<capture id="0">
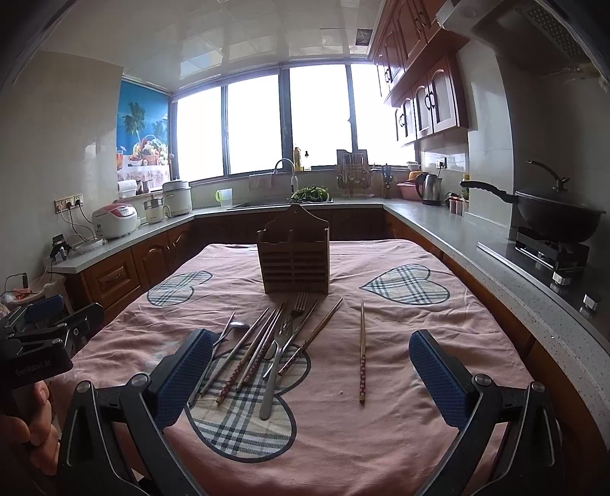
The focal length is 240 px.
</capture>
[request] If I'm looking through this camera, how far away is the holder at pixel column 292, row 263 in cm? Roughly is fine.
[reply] ~48 centimetres
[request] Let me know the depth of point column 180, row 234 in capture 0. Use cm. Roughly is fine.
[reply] ~150 centimetres
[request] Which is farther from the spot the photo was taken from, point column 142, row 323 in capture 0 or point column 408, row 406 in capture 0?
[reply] point column 142, row 323 in capture 0
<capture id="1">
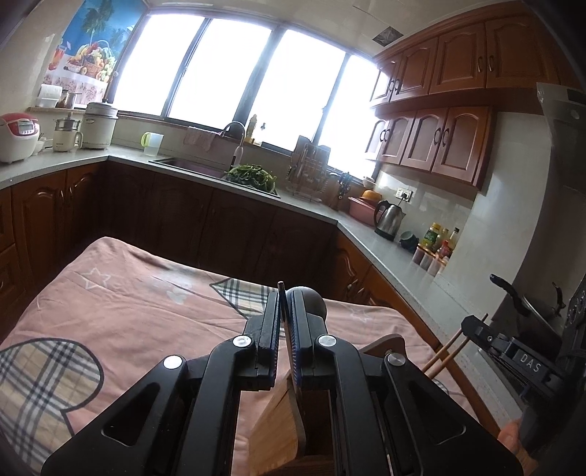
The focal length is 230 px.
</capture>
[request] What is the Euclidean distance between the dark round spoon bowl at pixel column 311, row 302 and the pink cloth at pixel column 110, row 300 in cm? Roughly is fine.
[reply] ~32 centimetres
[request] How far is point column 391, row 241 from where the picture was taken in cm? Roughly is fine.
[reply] ~133 centimetres
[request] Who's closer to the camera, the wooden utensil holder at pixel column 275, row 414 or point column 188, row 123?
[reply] the wooden utensil holder at pixel column 275, row 414
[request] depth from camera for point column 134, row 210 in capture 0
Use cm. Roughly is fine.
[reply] ~120 centimetres
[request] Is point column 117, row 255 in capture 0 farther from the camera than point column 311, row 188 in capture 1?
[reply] no
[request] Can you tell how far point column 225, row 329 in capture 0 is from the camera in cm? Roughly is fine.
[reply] ~38 centimetres
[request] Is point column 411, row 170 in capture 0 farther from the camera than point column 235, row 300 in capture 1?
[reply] yes
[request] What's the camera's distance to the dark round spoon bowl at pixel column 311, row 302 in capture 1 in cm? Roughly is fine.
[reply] ~15 centimetres
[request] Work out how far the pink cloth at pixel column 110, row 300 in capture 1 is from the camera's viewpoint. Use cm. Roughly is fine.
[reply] ~27 centimetres
